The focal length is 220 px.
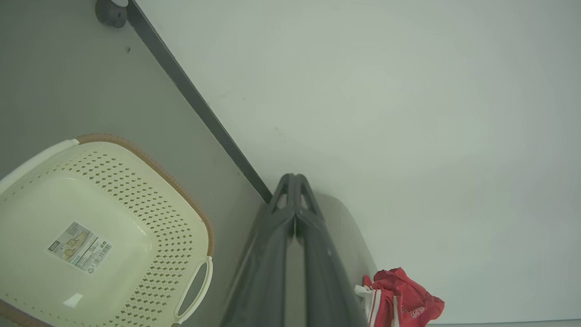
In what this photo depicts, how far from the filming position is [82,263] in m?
0.367

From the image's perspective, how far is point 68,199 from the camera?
367mm

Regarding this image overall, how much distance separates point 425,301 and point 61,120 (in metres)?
0.892

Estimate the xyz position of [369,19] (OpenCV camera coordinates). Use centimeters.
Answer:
(16.6, -32.7, 46.0)

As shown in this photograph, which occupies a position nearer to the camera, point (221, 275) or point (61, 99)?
point (61, 99)

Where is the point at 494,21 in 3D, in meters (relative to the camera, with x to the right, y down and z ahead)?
(0.415, -0.309, 0.422)

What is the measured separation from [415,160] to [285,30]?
51.1 cm

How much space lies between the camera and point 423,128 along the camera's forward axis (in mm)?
598

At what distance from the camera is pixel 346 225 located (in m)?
0.714

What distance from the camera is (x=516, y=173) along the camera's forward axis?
635 millimetres

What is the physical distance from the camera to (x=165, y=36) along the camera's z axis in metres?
0.530

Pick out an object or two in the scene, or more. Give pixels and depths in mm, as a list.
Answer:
- basket [150, 204]: 411 mm

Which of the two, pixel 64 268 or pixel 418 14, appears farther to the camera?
pixel 418 14

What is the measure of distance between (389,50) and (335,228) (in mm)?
484

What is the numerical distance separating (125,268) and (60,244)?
11.9 centimetres

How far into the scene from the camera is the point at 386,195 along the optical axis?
2.528 feet

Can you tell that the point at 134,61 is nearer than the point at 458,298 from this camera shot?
Yes

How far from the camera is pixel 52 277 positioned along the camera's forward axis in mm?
327
